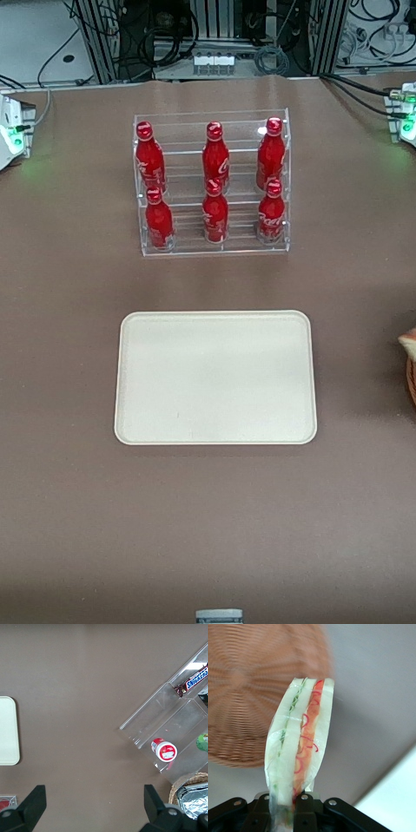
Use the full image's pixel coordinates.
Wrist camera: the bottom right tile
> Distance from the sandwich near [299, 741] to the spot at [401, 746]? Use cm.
24.3 centimeters
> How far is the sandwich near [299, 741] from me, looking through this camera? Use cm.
12.7 centimeters
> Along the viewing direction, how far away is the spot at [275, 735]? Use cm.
12.8 centimeters
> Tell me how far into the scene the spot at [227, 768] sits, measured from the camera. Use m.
0.349 meters
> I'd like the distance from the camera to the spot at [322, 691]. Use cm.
15.9 centimeters
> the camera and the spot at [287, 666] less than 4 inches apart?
no
